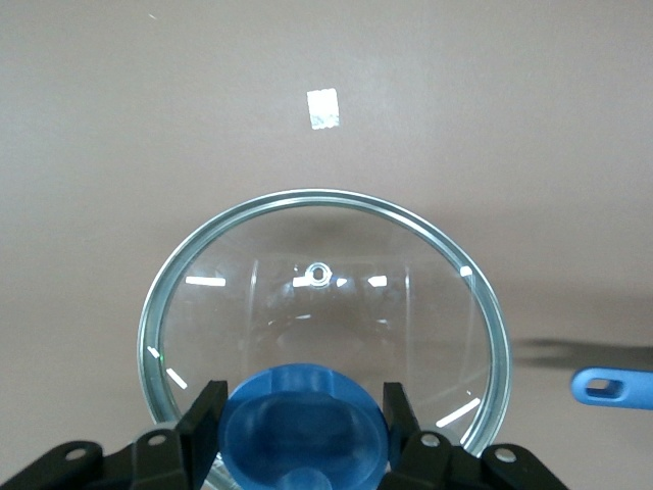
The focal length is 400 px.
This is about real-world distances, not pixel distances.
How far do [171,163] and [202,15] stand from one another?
0.124 meters

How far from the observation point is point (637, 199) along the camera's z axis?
345mm

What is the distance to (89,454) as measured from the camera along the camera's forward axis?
102 millimetres

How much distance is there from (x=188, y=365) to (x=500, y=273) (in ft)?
0.911

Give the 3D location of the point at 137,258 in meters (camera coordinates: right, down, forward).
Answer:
(-0.181, 0.009, 0.369)

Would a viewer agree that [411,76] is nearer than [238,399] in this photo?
No

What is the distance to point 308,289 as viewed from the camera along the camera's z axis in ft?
0.912

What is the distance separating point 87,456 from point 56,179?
33.5 cm

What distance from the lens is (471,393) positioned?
0.325 metres

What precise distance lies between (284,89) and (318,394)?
0.273m

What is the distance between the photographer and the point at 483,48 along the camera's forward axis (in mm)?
321

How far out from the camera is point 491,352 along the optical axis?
194 millimetres

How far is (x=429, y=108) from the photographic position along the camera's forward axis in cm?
33.2

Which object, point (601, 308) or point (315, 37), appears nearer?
point (315, 37)

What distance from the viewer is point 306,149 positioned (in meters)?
0.343

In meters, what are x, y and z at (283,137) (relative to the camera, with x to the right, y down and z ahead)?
(-0.040, -0.097, 0.341)

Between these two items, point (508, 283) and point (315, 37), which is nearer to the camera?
point (315, 37)
